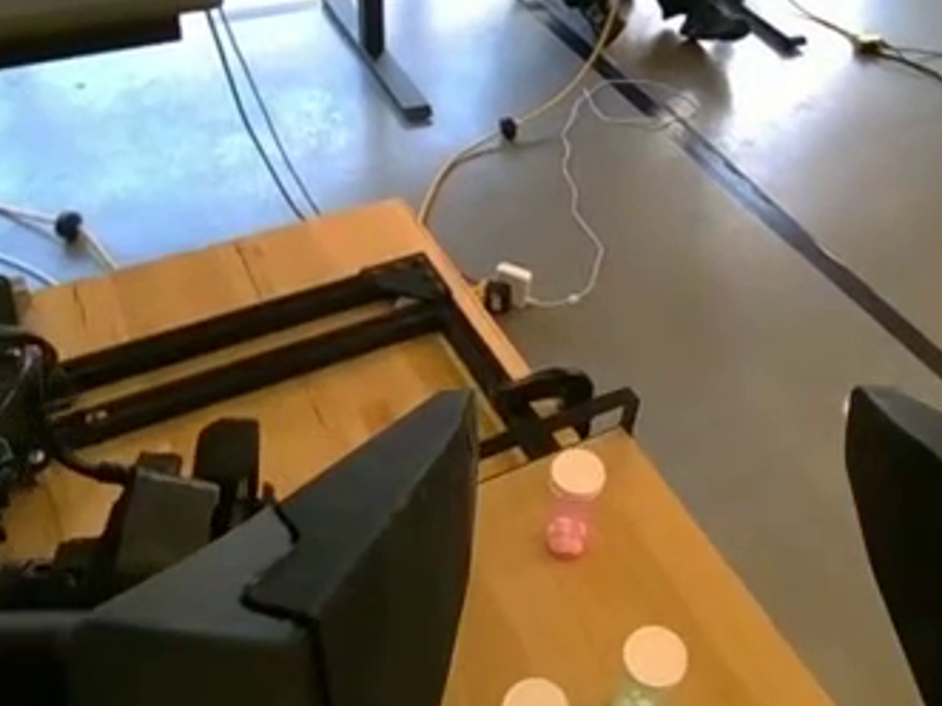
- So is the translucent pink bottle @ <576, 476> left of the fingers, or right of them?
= left
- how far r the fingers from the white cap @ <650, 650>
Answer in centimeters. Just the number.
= 30.4
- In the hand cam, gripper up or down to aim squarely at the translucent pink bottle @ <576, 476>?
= down
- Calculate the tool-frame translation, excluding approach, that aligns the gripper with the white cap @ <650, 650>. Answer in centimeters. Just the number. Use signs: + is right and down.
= 1.4, 22.5
